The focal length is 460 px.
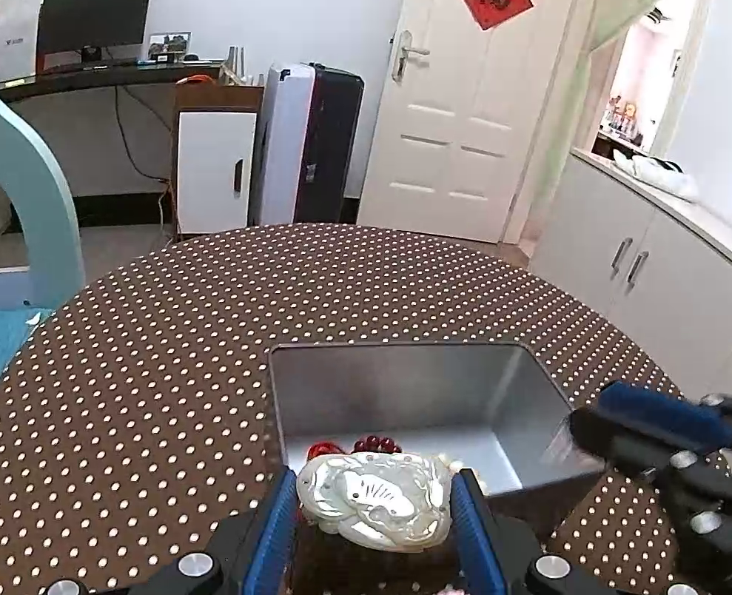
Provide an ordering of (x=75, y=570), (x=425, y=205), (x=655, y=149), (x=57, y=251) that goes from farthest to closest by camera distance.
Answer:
(x=425, y=205) → (x=655, y=149) → (x=57, y=251) → (x=75, y=570)

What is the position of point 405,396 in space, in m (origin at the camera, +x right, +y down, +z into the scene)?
(0.022, 0.054, 0.246)

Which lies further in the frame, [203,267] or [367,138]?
[367,138]

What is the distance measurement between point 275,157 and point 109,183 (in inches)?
37.50

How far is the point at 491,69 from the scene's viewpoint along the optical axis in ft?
6.452

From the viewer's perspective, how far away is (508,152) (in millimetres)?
2239

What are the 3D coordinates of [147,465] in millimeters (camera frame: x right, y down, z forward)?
(-117, 85, 208)

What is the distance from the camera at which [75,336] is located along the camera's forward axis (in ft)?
0.919

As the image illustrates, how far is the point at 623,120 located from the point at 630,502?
594.6 centimetres

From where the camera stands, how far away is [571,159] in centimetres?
126.5

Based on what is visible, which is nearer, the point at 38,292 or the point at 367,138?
the point at 38,292

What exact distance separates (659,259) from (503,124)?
1.438 meters

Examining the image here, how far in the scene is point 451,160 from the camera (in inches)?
87.20

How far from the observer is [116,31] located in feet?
4.872

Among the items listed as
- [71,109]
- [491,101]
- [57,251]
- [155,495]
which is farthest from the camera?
[491,101]

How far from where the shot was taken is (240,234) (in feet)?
1.490

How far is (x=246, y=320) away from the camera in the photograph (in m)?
0.331

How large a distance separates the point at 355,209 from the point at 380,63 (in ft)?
2.518

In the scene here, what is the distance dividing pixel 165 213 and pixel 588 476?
7.192 feet

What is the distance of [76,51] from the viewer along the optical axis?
4.818 ft

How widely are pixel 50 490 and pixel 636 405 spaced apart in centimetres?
27.8

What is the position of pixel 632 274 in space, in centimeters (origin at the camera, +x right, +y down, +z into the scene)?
(68.5, -8.0, 103.4)

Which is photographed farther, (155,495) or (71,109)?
(71,109)
